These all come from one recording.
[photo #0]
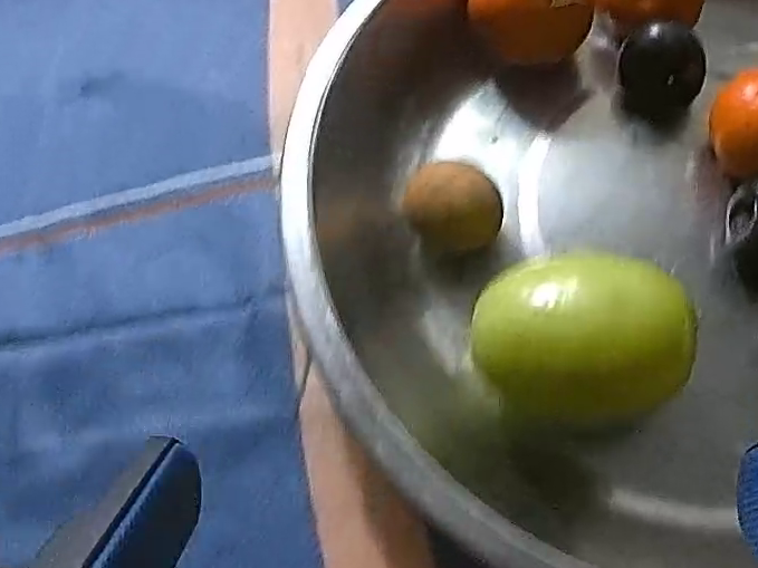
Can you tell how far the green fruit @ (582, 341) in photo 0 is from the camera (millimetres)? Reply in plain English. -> The depth is 139 millimetres.
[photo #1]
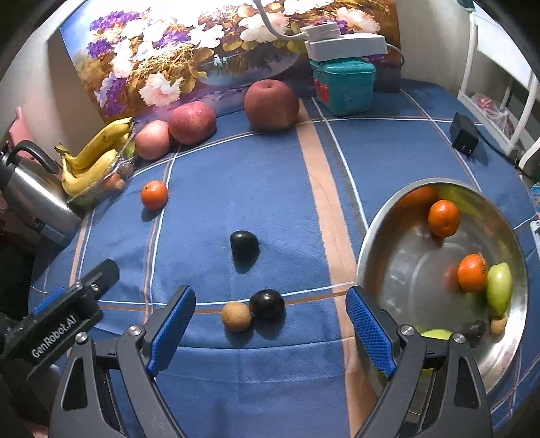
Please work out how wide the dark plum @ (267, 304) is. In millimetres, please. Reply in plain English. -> Somewhere near 27 millimetres.
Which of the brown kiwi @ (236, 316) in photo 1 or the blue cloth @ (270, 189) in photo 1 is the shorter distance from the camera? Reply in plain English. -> The brown kiwi is closest.
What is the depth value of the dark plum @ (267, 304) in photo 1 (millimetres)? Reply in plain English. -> Around 154 millimetres.
